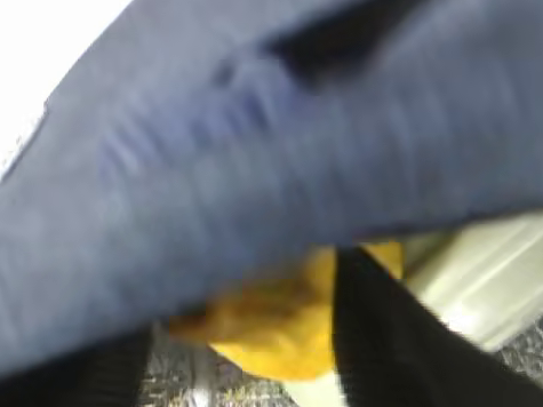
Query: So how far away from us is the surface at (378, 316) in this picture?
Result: 9.2 cm
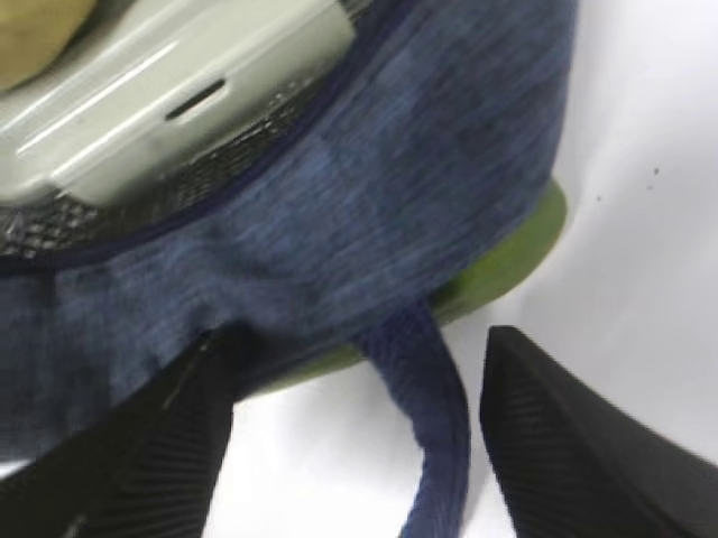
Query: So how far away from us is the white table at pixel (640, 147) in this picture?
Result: 15.9 cm
